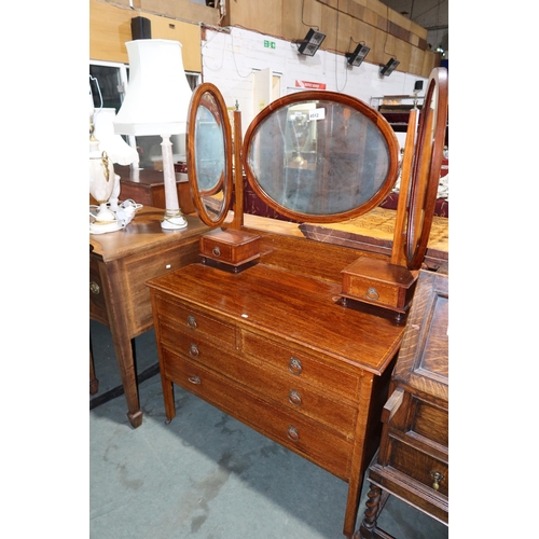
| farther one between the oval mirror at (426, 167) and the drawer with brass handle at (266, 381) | the drawer with brass handle |
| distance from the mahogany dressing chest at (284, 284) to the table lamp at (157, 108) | 0.8 metres |
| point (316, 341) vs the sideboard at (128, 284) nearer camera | point (316, 341) |
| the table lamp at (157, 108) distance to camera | 1.9 metres |
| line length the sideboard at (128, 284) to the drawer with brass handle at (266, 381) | 0.7 metres |
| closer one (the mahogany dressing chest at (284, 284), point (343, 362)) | point (343, 362) |
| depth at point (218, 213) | 2.0 metres |
